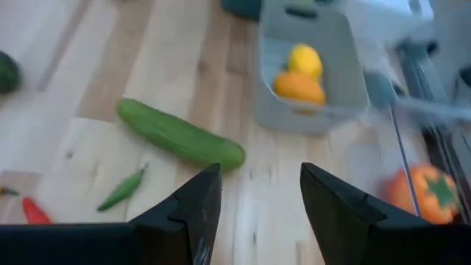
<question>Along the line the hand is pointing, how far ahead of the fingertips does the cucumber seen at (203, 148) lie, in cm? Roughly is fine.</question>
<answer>15 centimeters.</answer>
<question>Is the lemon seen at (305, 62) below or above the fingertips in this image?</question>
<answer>Above.</answer>
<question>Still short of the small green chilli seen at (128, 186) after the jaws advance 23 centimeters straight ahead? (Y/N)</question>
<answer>N.</answer>
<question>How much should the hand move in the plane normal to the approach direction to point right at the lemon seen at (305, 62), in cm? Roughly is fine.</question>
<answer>9 centimeters right, 3 centimeters up.</answer>
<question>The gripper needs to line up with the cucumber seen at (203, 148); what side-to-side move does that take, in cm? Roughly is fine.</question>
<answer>5 centimeters left.</answer>
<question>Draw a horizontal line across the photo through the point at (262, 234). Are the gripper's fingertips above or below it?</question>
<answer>Above.</answer>
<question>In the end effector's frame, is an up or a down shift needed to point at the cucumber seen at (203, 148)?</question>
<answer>Down.</answer>
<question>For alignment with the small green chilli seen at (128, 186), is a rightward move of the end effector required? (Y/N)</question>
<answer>N.</answer>
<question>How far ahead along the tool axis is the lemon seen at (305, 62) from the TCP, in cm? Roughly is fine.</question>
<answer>28 centimeters.</answer>
